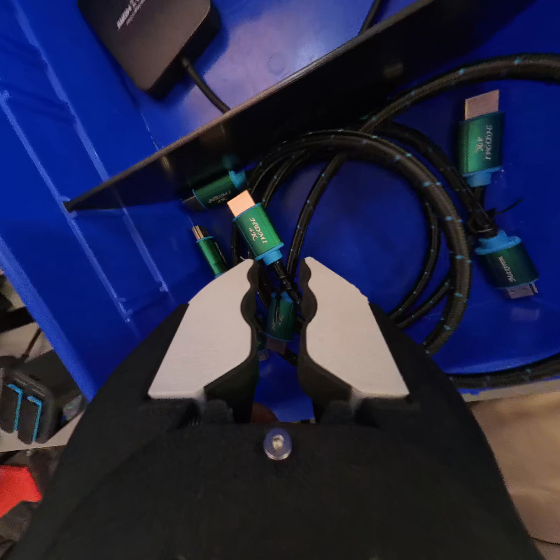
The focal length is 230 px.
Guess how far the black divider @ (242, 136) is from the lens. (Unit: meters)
About 0.095 meters from the camera.
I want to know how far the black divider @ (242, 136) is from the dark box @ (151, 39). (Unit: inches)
Just about 3.8 inches.
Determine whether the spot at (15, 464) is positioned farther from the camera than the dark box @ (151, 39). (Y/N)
Y
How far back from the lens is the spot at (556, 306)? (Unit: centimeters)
About 12.3 centimeters from the camera.
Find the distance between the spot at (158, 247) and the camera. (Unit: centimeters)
Its depth is about 13.3 centimeters.
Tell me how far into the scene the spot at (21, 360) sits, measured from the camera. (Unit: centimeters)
22.9 centimeters from the camera.
